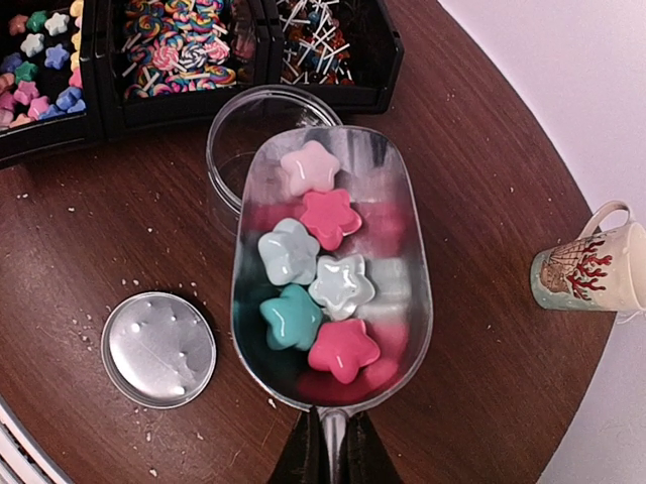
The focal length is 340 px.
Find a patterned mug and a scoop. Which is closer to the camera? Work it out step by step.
Patterned mug: pixel (596, 272), depth ~ 27.1 cm
Scoop: pixel (398, 318), depth ~ 10.1 cm
Compare the depths: 10.1 < 27.1
Answer: scoop
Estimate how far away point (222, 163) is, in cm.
26.9
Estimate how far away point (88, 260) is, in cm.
21.9
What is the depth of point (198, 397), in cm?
22.9
